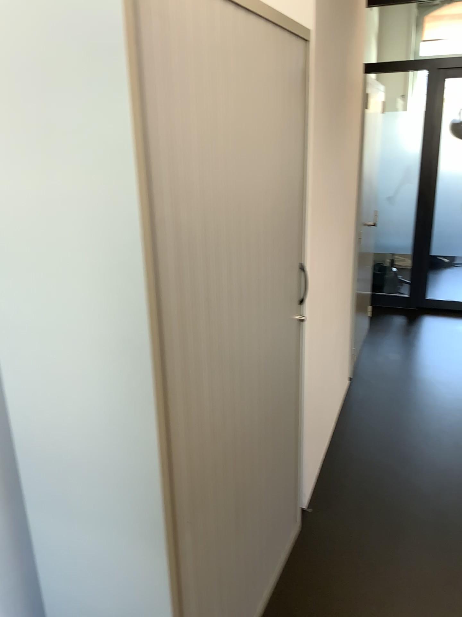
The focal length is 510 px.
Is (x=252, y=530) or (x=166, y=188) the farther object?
(x=252, y=530)

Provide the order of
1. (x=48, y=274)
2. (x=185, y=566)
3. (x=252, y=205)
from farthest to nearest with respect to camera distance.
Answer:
(x=252, y=205) > (x=185, y=566) > (x=48, y=274)

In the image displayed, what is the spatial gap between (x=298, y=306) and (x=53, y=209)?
1.10 metres

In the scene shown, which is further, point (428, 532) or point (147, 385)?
point (428, 532)

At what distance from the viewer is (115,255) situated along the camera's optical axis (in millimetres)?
917

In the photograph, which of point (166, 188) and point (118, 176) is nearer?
point (118, 176)

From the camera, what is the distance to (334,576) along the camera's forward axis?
1.93 m

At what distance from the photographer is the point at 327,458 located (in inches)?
103

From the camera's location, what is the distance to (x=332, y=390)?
2797 millimetres

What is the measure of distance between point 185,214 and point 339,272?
1.84 m

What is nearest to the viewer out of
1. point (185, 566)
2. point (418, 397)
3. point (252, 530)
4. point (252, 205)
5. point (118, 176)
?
point (118, 176)

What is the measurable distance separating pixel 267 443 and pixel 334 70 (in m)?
1.56

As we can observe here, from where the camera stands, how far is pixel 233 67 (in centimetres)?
117

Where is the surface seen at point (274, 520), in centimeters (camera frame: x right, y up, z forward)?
(16, -79, 186)

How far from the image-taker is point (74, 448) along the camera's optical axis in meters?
1.12

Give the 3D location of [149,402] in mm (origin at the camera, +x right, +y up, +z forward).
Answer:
(-159, -198, 1007)

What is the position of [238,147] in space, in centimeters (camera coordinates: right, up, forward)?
(2, 37, 124)

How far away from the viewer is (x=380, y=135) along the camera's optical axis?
14.8 ft

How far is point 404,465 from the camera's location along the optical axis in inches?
101

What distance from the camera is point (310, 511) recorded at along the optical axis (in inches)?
89.0

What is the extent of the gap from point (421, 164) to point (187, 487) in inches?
159

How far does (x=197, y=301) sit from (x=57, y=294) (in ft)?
0.96

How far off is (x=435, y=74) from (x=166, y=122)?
4080mm
